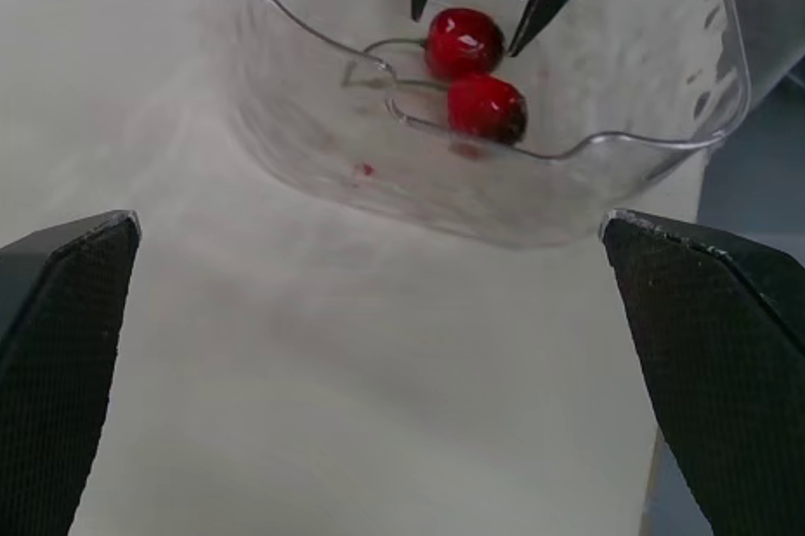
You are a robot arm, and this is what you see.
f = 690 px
width check, the cherry located at (465, 44) vs 44 millimetres: is it wider
Yes or no?
Answer: No.
What is the depth value of the cherry located at (465, 44) in millimetres? Roughly is fine.
Answer: 252
